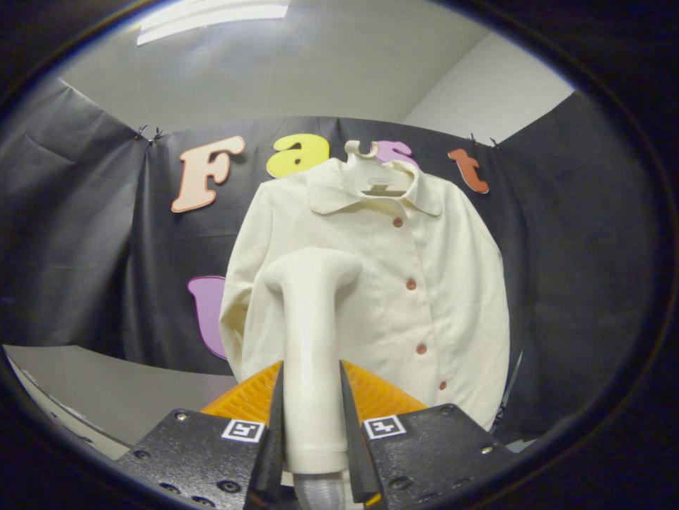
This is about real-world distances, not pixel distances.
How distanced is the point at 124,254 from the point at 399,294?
728mm

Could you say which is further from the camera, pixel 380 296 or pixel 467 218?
pixel 467 218

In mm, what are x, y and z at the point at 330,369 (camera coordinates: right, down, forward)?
(-3, 74, 116)

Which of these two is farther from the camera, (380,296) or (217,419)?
(380,296)

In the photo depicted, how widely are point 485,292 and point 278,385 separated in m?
0.345

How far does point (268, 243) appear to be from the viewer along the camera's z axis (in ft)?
0.934

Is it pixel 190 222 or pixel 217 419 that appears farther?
pixel 190 222

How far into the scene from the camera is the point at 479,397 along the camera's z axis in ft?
0.812

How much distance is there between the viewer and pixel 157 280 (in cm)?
53.5

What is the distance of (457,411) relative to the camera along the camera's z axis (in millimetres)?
63

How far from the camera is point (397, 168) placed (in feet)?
1.361

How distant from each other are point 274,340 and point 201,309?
1.482 feet

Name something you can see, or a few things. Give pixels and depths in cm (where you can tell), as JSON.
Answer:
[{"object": "hanger", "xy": [377, 173]}, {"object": "shirt", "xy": [395, 297], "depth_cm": 28.3}, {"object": "garment steamer", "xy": [310, 340]}]

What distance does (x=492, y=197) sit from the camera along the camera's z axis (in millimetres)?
836

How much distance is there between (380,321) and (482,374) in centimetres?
21.5

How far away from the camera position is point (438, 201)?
36.4 cm

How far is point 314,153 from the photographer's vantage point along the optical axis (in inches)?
29.09

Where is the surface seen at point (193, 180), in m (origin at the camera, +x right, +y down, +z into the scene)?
(-0.477, -0.295, 0.626)
